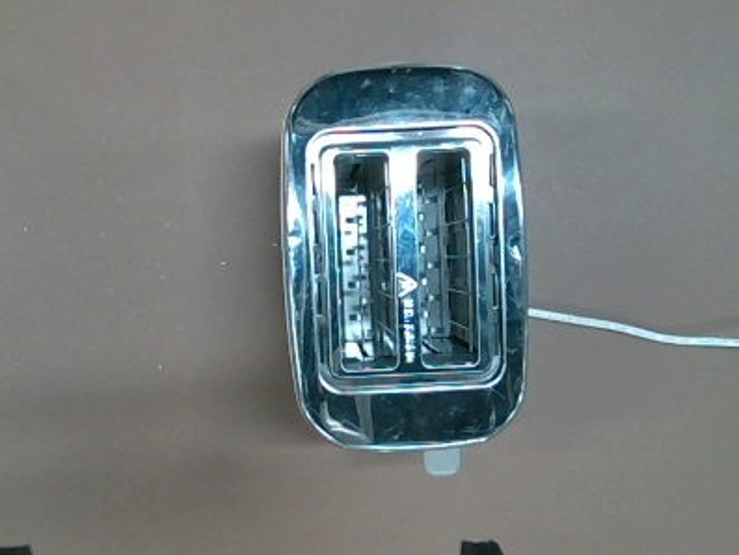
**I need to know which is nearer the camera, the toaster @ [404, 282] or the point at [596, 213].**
The toaster @ [404, 282].

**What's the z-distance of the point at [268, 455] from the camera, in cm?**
About 64.2 centimeters.

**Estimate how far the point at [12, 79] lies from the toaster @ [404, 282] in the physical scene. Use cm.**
About 41.2 centimeters.

